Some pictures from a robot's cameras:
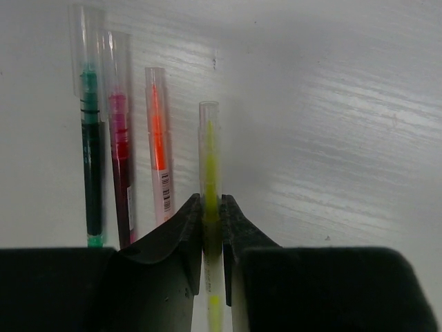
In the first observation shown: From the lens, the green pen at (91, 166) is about 151 millimeters away.
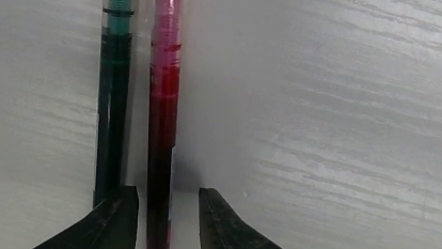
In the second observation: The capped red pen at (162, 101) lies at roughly 137 millimeters from the camera.
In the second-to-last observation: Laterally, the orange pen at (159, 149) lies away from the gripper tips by 29 millimeters to the left.
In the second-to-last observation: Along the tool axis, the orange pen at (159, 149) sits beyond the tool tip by 20 millimeters.
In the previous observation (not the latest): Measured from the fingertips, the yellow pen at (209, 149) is 28 millimeters away.
